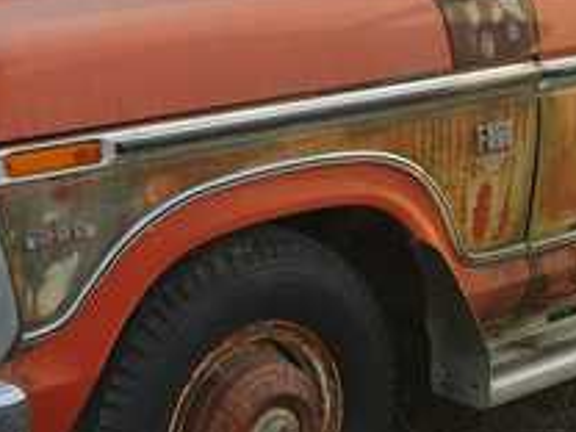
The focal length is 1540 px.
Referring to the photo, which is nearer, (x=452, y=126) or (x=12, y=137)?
(x=12, y=137)

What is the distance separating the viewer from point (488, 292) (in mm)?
3733

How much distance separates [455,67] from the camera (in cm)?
349

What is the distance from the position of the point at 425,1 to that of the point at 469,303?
0.73m

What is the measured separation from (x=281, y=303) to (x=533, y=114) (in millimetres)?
829

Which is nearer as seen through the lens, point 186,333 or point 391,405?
point 186,333

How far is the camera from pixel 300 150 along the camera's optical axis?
3.21 m

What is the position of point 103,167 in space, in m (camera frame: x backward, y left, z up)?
(-2.87, 0.34, 0.09)

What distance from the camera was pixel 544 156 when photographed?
12.3ft

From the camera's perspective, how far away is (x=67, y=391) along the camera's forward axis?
2937 mm

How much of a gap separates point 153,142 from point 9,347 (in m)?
0.47

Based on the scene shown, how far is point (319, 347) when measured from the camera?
3478 millimetres

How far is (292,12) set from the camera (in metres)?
3.24

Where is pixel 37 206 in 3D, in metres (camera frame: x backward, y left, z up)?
(-2.79, 0.46, 0.02)

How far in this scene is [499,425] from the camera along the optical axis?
4.54m

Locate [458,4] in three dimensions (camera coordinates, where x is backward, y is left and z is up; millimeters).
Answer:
(-3520, -392, 487)

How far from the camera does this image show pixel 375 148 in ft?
11.0

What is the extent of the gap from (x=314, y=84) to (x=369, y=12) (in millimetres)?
253

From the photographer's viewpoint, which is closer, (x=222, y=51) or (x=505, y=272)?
(x=222, y=51)

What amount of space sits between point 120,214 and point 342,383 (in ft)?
2.83

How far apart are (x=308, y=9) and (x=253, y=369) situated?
0.78 metres
